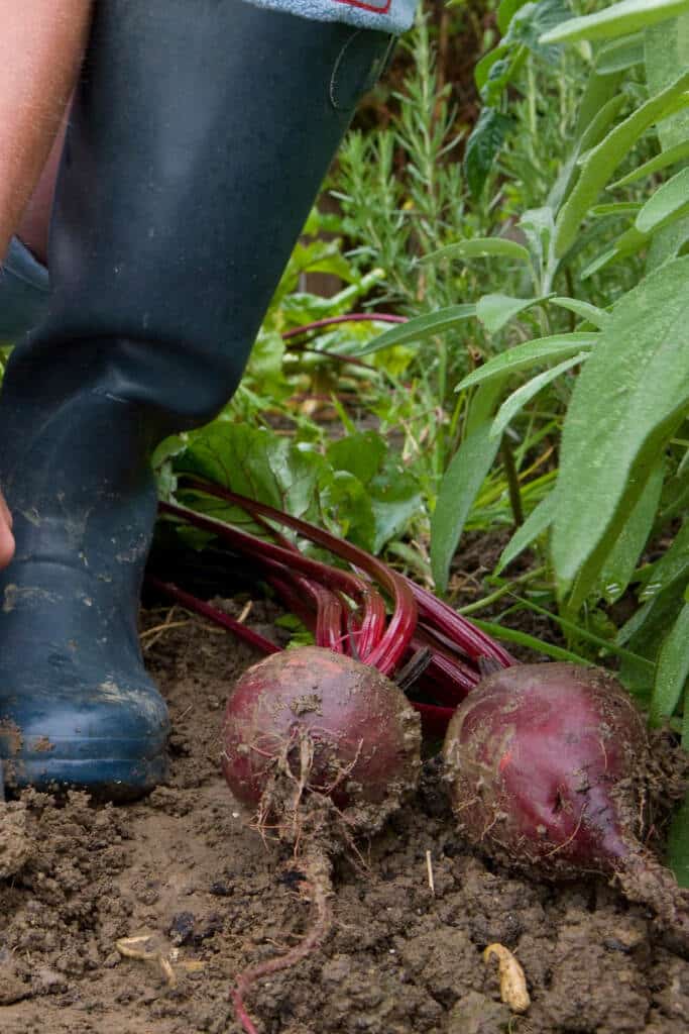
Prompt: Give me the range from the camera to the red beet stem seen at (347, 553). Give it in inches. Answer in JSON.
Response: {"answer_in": 35}

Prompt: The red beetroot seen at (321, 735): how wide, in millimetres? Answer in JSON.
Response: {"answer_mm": 83}

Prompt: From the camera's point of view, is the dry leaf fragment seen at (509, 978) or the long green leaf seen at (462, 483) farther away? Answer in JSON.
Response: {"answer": "long green leaf"}

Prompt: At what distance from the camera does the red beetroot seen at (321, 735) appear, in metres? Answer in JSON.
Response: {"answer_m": 0.72}

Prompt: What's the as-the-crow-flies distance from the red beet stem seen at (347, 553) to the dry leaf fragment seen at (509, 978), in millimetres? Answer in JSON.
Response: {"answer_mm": 298}

